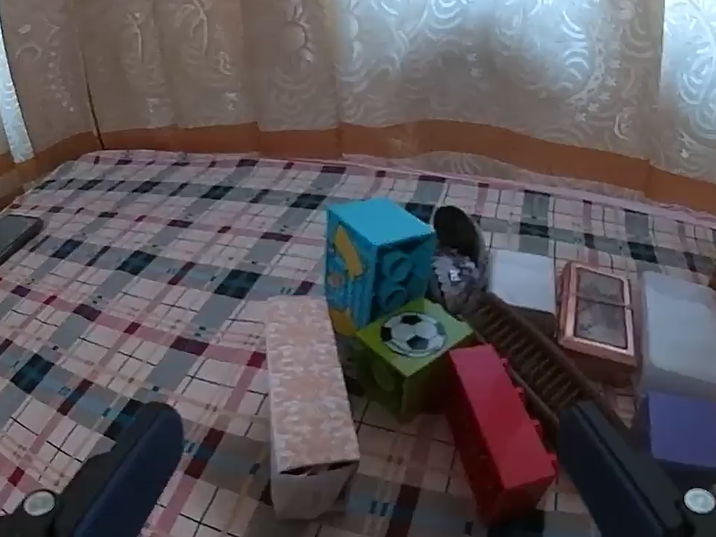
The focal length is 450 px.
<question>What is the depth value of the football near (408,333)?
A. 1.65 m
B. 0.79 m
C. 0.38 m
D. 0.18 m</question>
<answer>D. 0.18 m</answer>
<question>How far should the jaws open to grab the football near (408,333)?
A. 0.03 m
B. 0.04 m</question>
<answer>A. 0.03 m</answer>
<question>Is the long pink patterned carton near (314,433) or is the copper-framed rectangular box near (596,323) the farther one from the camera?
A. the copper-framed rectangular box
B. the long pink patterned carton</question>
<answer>A. the copper-framed rectangular box</answer>
